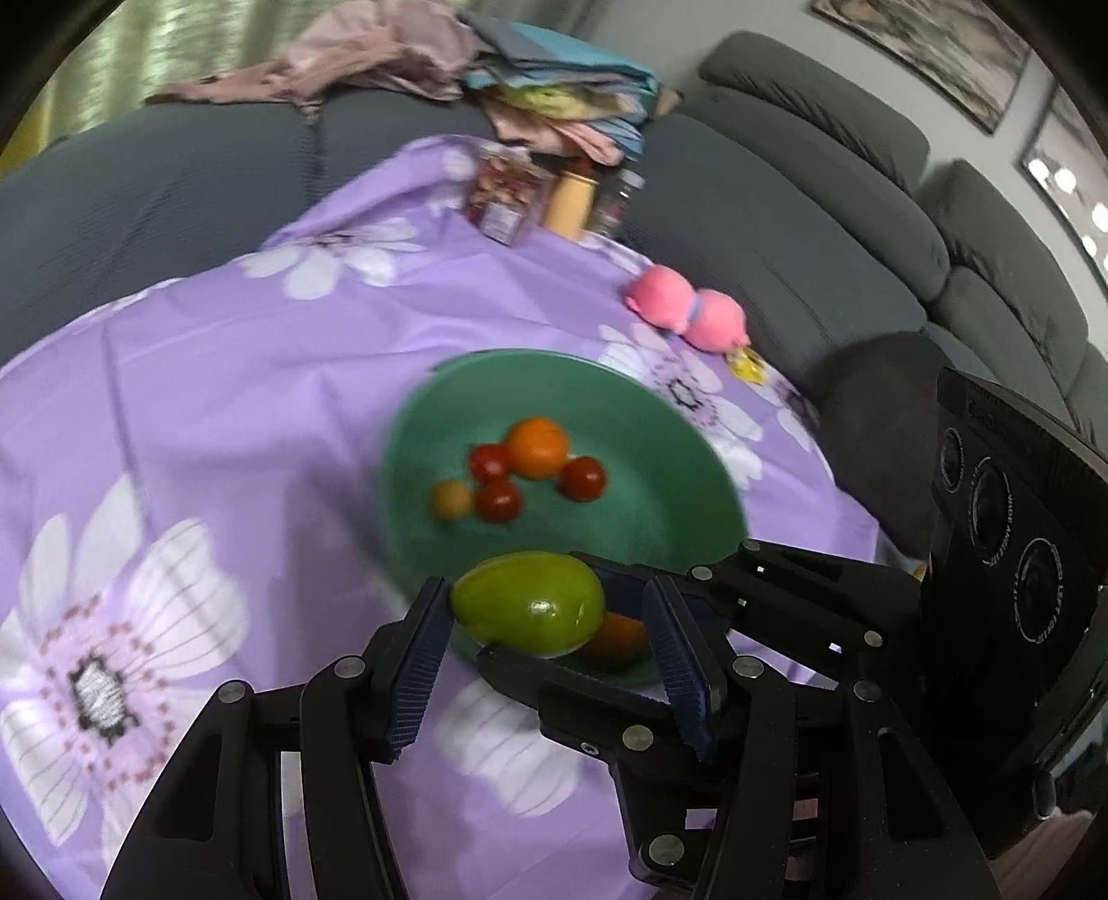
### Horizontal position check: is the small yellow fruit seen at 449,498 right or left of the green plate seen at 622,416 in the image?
left

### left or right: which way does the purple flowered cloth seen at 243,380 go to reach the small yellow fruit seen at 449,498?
right

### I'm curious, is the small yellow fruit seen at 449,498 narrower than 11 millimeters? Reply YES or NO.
NO

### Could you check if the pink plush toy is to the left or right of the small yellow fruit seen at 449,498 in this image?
right

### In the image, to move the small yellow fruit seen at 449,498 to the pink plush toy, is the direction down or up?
up

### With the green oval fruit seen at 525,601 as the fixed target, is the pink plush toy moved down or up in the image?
down

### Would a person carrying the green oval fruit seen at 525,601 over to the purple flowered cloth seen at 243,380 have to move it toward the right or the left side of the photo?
left

